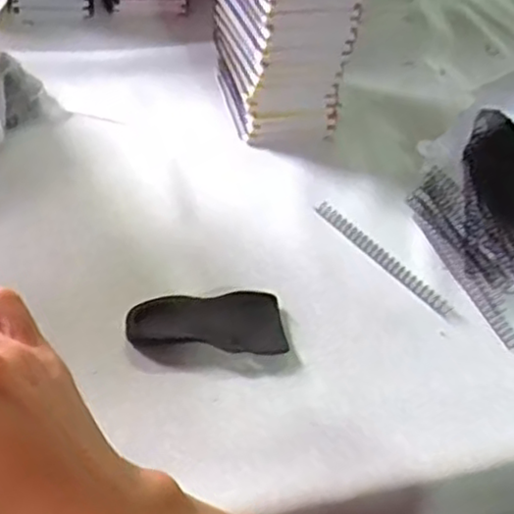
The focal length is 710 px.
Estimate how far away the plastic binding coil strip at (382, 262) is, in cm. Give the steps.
Edges: (317, 205), (452, 316)
Physical span ≈ 15.0 cm
Span in pixels = √((452 − 317)² + (316 − 205)²) = 175 px
Depth = focal length × physical span ÷ span in pixels = 710 × 15.0 ÷ 175 = 60.9 cm
